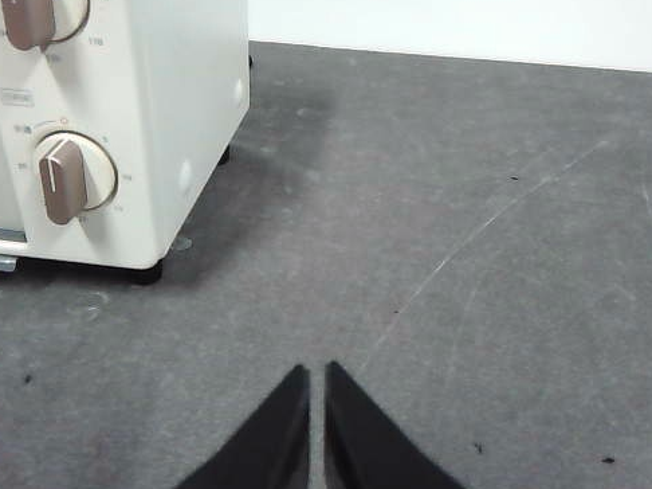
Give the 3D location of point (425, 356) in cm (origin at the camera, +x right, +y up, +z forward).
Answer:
(4.8, -5.4, 29.1)

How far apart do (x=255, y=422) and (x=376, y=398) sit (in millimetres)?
182

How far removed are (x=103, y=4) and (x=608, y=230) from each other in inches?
12.88

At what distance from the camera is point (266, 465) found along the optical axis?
0.082m

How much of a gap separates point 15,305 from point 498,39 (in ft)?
1.858

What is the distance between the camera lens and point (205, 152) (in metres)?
0.341

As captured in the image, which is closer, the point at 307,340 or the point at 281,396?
the point at 281,396

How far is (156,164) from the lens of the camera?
10.42 inches

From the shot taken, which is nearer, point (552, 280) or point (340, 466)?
point (340, 466)

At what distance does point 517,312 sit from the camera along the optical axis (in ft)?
1.060

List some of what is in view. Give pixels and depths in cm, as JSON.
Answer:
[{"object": "oven", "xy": [161, 62], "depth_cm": 25.5}]

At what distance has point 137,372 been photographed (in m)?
0.271

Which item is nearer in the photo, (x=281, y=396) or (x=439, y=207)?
(x=281, y=396)

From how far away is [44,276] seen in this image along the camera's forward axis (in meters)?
0.322

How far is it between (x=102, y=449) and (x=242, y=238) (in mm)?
156

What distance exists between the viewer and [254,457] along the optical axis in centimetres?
8.4

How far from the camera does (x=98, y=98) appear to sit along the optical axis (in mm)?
240

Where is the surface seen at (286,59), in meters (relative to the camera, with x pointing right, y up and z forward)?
(-0.043, 0.199, 0.650)
